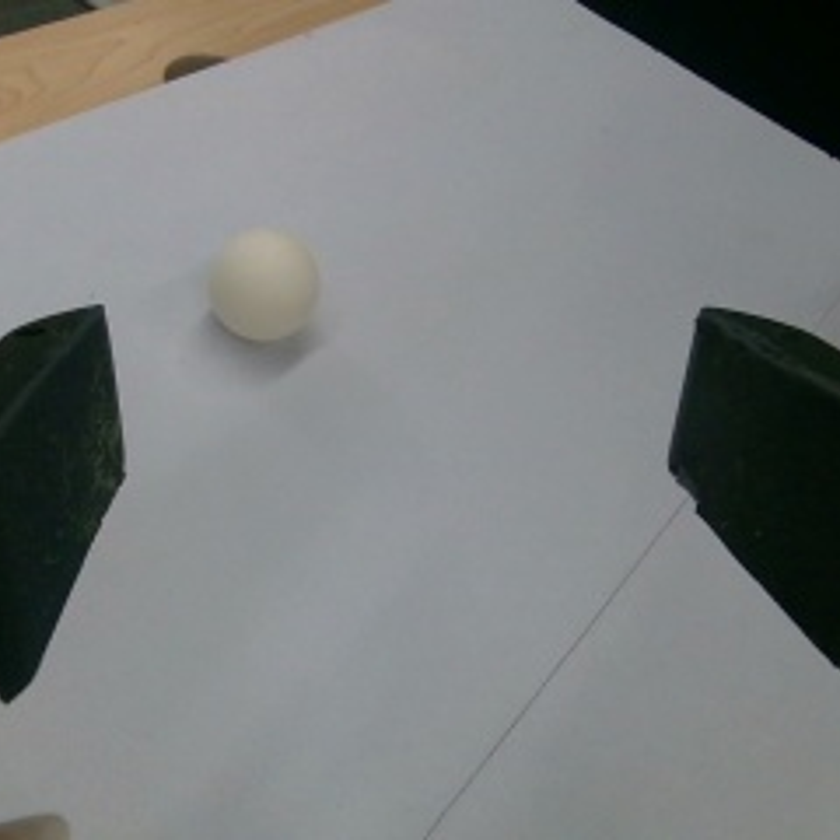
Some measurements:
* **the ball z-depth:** 25.9 cm
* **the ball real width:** 3.9 cm
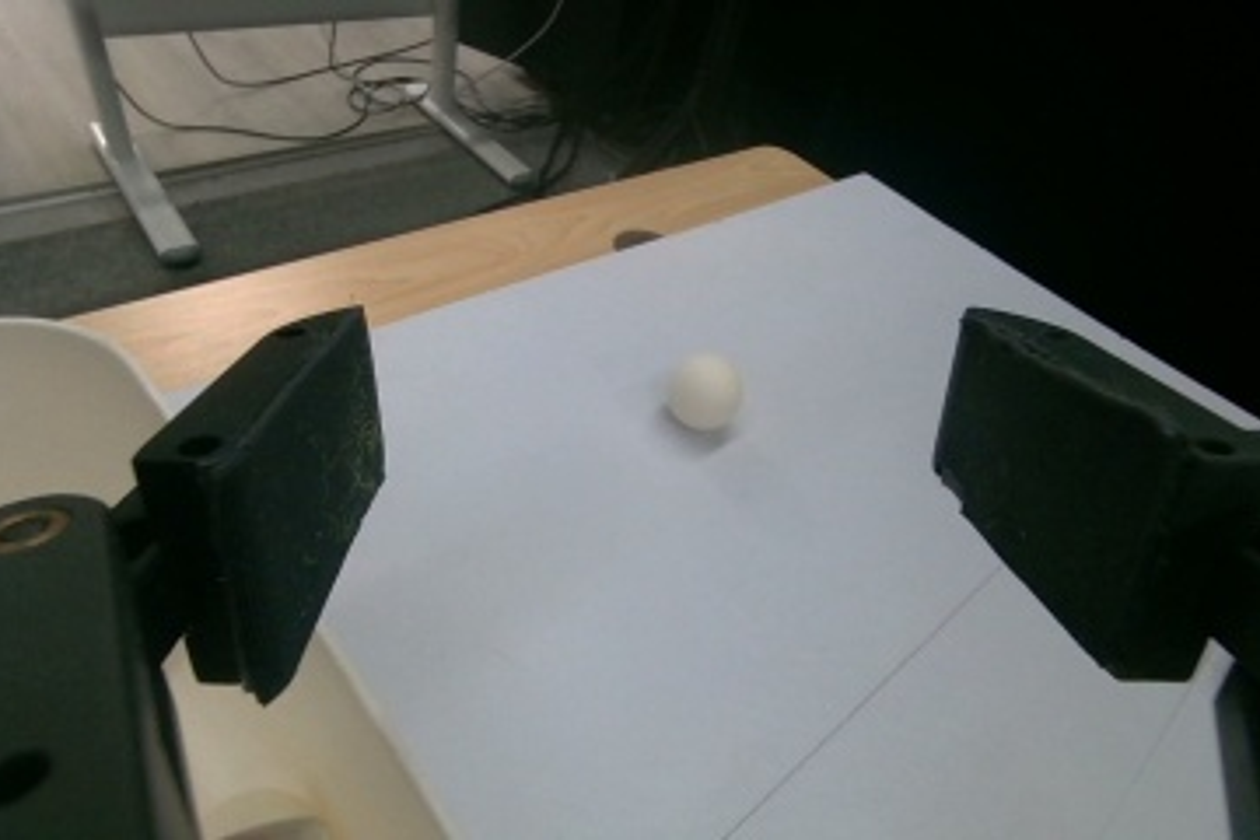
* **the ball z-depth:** 38.7 cm
